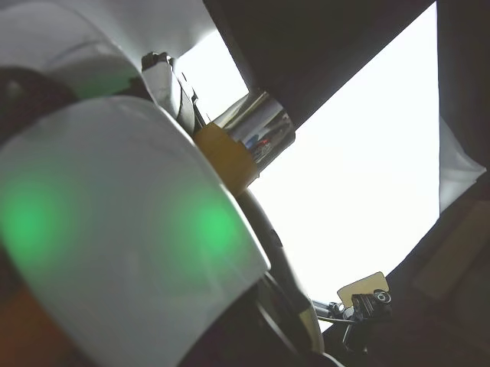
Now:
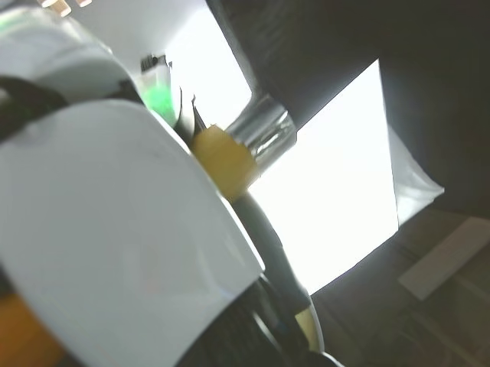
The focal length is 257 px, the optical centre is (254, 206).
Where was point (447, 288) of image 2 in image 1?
[462, 286]
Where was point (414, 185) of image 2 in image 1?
[457, 167]
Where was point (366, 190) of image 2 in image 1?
[418, 173]
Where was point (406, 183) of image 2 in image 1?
[450, 165]
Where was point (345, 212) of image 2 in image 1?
[400, 198]
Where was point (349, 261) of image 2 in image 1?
[400, 255]
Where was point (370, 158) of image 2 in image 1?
[423, 137]
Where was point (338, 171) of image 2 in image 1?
[395, 151]
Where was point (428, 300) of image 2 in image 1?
[445, 301]
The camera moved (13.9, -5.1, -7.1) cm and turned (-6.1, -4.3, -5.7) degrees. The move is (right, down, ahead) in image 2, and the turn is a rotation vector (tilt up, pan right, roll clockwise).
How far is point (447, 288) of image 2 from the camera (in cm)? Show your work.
Same point in image 1: (462, 286)
Lens distortion: too large to triangulate
Estimated depth ≈ 157.1 cm
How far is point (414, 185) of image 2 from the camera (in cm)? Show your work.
Same point in image 1: (457, 167)
Lens distortion: too large to triangulate
Estimated depth ≈ 59.4 cm
